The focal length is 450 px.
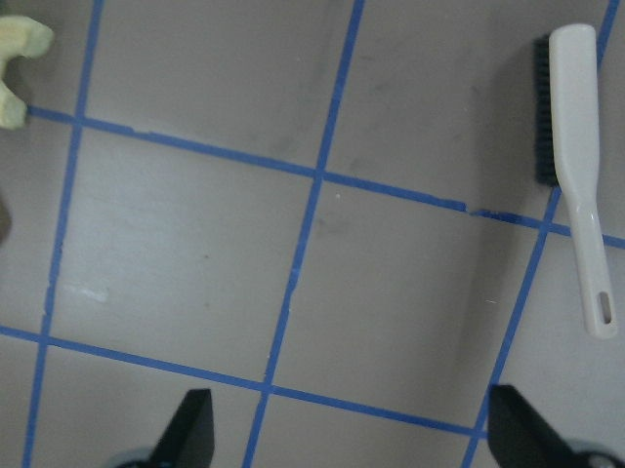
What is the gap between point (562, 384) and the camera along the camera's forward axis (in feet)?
1.611

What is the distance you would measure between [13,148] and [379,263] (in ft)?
1.271

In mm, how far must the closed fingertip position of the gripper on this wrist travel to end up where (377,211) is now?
315

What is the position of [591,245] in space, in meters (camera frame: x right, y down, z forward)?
(0.240, 0.013, 0.396)

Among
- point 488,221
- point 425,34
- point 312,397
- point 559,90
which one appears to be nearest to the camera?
point 559,90

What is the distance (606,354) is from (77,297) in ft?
1.868

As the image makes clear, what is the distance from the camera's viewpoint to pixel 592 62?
393 mm

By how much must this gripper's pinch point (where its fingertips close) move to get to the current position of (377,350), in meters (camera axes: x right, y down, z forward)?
(0.053, 0.069, 0.325)

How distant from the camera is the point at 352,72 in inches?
17.22

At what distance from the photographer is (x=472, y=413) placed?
49.7 centimetres

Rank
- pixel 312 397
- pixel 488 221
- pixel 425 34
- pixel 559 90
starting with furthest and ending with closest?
pixel 312 397 > pixel 488 221 > pixel 425 34 > pixel 559 90

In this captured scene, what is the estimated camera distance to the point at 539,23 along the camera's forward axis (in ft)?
1.411

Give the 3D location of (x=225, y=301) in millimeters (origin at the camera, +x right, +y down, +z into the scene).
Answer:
(-98, 75, 476)

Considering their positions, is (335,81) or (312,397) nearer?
(335,81)

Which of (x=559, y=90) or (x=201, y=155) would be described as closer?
(x=559, y=90)

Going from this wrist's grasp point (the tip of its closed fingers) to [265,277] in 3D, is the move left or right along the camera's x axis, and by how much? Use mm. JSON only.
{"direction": "left", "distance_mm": 66}

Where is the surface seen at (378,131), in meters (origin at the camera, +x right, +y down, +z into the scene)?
(0.059, -0.099, 0.446)

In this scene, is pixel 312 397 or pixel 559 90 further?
pixel 312 397

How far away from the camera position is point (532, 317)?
47.8 centimetres

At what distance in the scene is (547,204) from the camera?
45.9cm

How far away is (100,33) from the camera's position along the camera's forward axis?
0.431m

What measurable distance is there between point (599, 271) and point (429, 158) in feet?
0.601

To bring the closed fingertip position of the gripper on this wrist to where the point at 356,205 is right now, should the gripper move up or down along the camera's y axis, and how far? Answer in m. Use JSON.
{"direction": "up", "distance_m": 0.086}

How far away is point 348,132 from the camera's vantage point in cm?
44.7

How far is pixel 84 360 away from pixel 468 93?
0.487 metres

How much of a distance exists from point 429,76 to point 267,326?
0.992ft

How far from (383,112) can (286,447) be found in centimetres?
37.7
